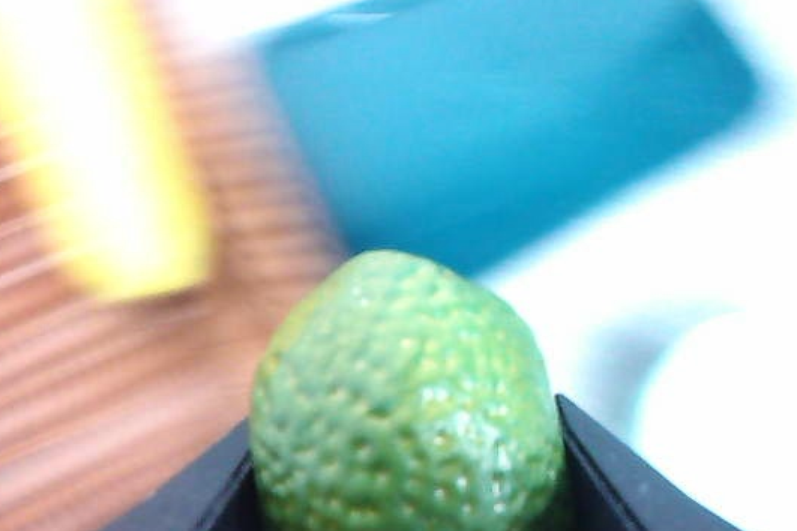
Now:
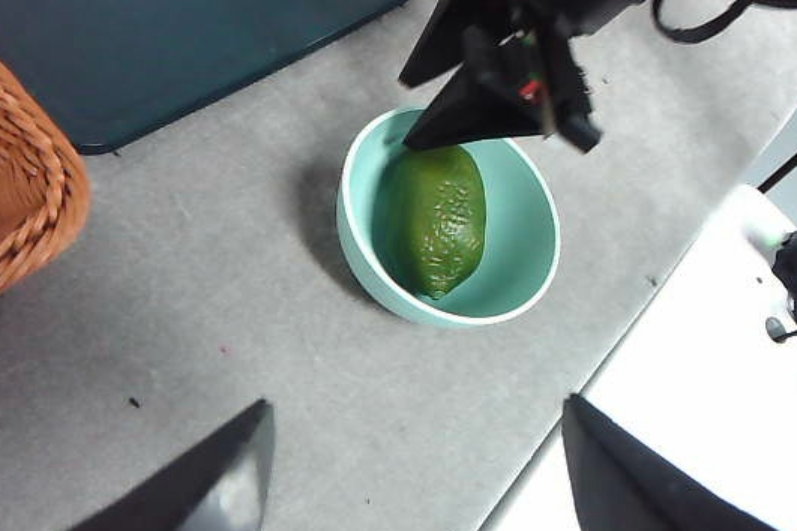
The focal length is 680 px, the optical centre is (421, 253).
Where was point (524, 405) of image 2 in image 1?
out of view
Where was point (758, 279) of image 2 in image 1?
out of view
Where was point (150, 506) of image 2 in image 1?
on the gripper
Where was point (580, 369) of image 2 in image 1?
out of view
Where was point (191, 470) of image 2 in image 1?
on the gripper
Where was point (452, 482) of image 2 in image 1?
out of view
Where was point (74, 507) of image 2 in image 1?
out of view
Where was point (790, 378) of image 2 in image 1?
out of view
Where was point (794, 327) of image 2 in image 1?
out of view
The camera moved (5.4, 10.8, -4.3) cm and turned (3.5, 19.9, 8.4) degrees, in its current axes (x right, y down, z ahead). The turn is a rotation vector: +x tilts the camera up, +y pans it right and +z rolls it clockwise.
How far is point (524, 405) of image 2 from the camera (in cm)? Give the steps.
In image 1: out of view, so can't triangulate
Depth ≈ 37.6 cm
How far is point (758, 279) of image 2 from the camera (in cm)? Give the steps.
In image 1: out of view, so can't triangulate
Depth ≈ 49.4 cm
